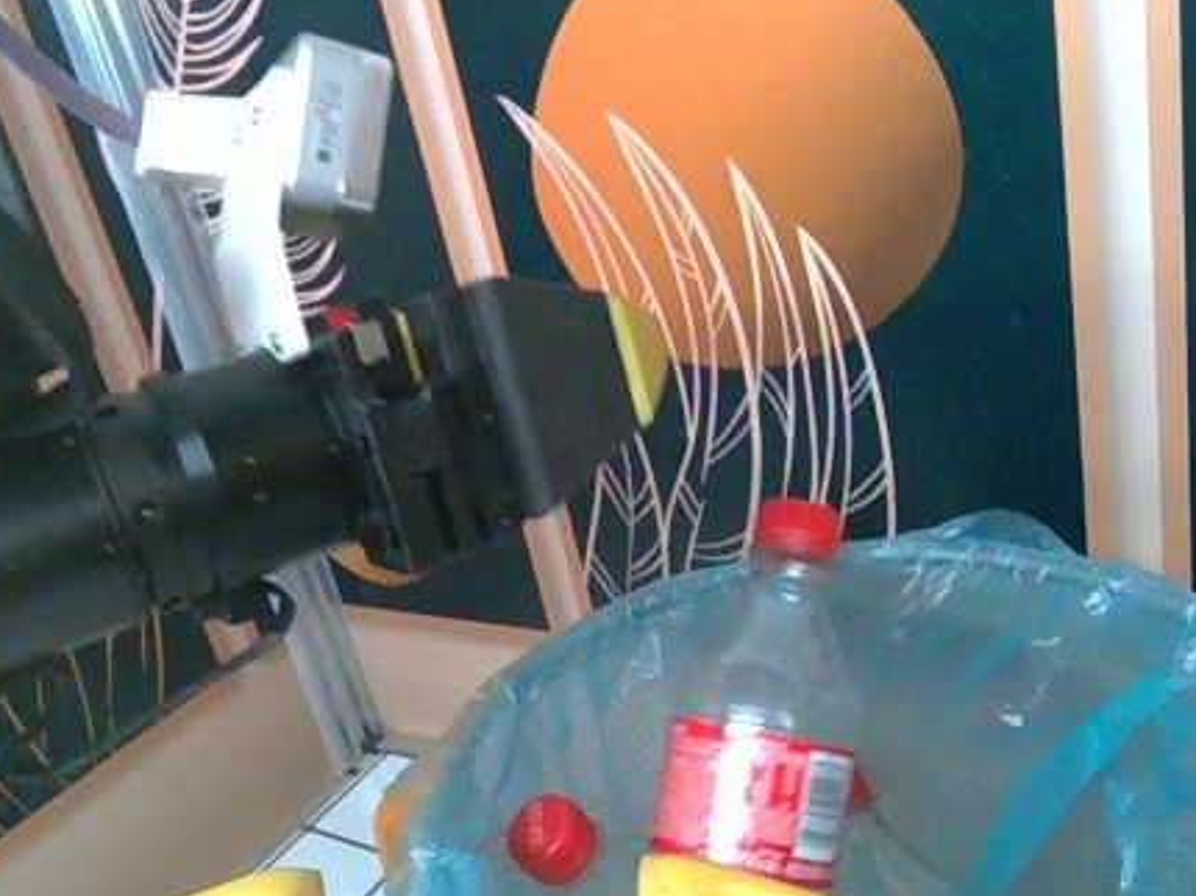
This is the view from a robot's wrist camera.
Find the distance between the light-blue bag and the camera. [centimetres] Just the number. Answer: 35.8
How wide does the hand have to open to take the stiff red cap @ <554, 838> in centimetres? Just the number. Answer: 3.1
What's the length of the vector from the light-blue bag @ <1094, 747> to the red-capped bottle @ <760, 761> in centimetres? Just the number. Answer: 11.2
